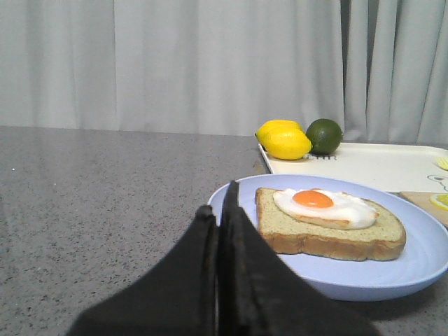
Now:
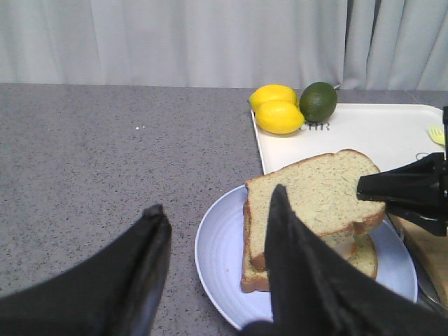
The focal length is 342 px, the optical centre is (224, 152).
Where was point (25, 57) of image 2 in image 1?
[48, 102]
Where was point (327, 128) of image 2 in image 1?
[335, 159]
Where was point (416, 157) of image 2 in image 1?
[429, 177]
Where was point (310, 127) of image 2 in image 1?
[317, 158]
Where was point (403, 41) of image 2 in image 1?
[397, 94]
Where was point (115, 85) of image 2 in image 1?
[128, 131]
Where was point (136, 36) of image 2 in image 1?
[152, 84]
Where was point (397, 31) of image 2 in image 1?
[390, 85]
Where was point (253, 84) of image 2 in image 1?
hidden
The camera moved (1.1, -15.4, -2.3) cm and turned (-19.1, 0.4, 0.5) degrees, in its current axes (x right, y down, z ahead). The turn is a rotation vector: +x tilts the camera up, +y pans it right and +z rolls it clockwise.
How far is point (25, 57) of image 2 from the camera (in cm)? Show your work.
Match in image 1: (48, 102)
Lens distortion: small
Without the rotation = (48, 102) rotated by (19.1, -0.4, -0.5) degrees = (24, -24)
Parallax in y = -24 - 57 = -81 px
Pixels from centre = -24 - 152 = -176 px
Depth = (focal length * move down - pixels from centre * move ahead) / parallax = (342 * (-15.4) - (-176) * (-2.3)) / (-81) = (-5266.8 - 404.8) / (-81) = -5671.6 / (-81) = 70.0 cm
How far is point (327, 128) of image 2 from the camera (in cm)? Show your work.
Match in image 1: (335, 159)
Lens distortion: small
Without the rotation = (335, 159) rotated by (19.1, -0.4, -0.5) degrees = (337, 40)
Parallax in y = 40 - 128 = -88 px
Pixels from centre = 40 - 152 = -112 px
Depth = (focal length * move down - pixels from centre * move ahead) / parallax = (342 * (-15.4) - (-112) * (-2.3)) / (-88) = (-5266.8 - 257.6) / (-88) = -5524.4 / (-88) = 62.8 cm
